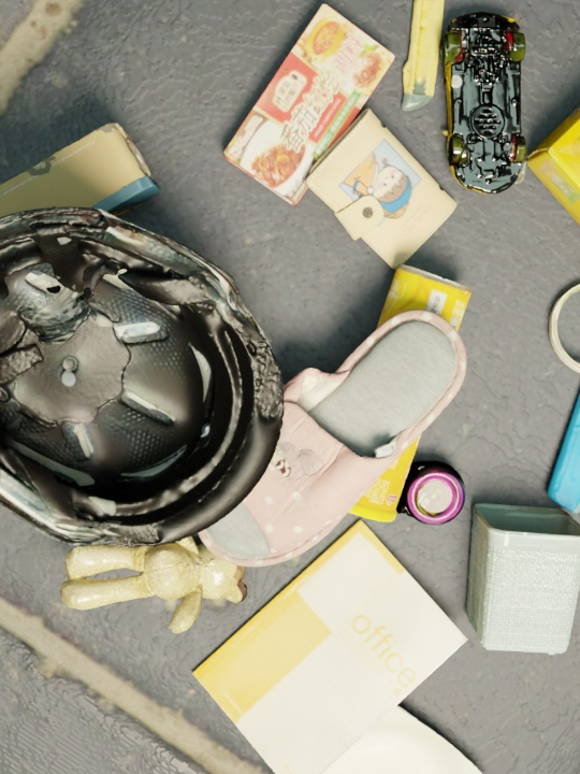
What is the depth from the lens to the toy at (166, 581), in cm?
82.2
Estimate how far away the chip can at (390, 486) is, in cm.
84.9
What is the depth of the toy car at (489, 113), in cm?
84.8
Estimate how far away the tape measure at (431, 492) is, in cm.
88.1
